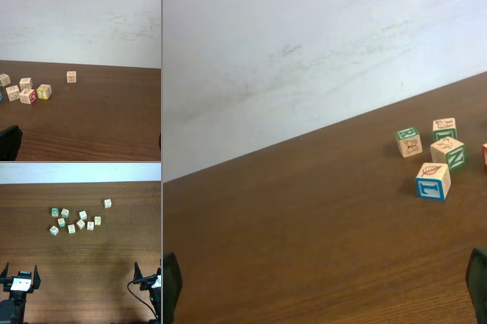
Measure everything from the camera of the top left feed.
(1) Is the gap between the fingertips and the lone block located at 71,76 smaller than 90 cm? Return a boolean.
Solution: true
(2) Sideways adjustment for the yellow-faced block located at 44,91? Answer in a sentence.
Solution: In the left-right direction, the yellow-faced block located at 44,91 is displaced from the claw by 128 mm left.
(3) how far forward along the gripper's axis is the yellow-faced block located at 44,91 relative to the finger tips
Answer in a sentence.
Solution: Along the gripper's pointing direction, the yellow-faced block located at 44,91 lies ahead of the fingertips by 280 mm.
